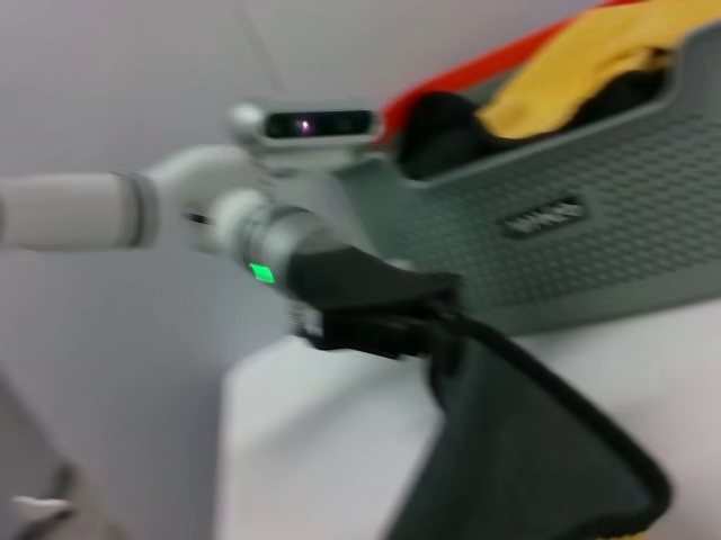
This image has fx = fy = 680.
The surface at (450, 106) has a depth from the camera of 72 cm.
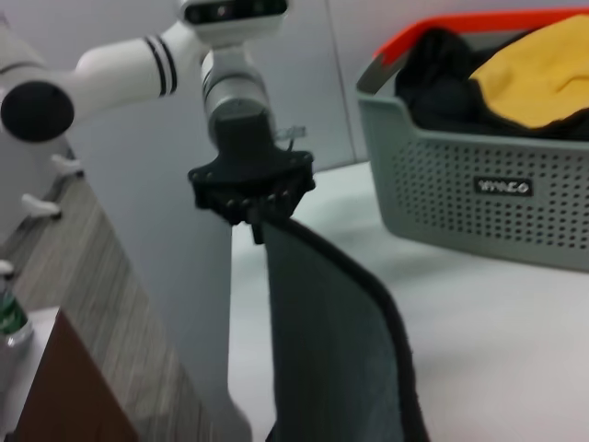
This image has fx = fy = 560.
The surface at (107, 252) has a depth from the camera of 206 cm.
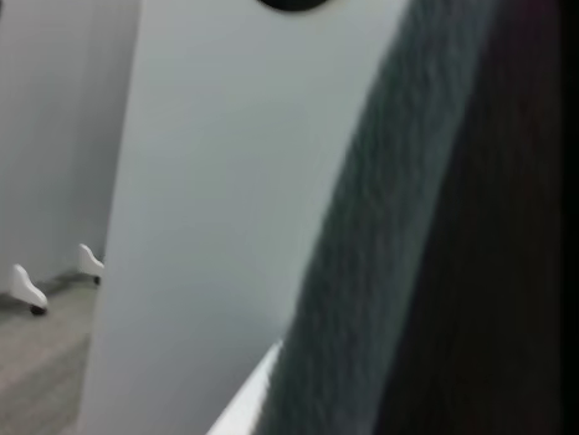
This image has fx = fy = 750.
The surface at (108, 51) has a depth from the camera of 235 cm.
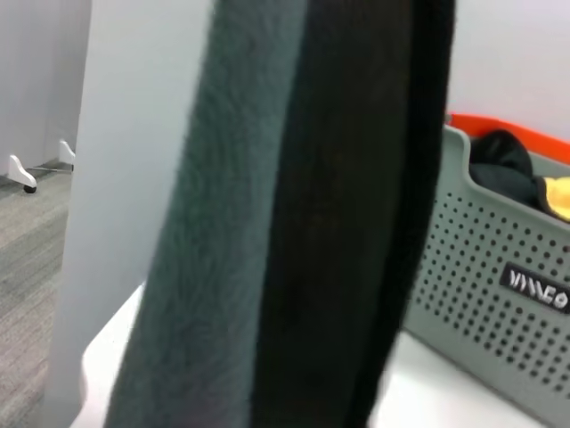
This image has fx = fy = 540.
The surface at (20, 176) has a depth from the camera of 218 cm.
